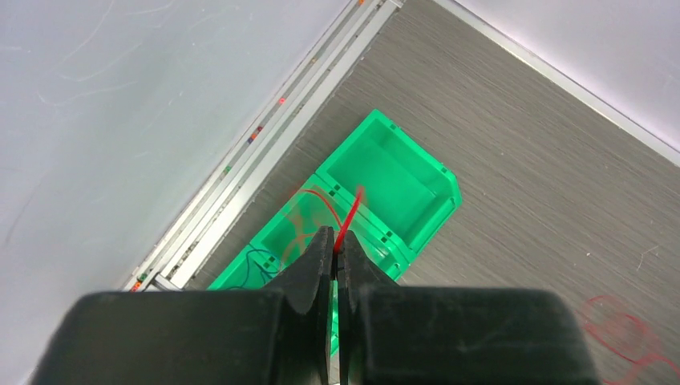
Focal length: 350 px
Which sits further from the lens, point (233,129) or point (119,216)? point (233,129)
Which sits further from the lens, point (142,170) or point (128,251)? point (128,251)
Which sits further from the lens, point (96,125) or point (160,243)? point (160,243)
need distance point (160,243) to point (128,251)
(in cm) 6.2
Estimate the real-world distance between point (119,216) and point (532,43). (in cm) 66.7
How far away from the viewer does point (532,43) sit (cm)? 57.3
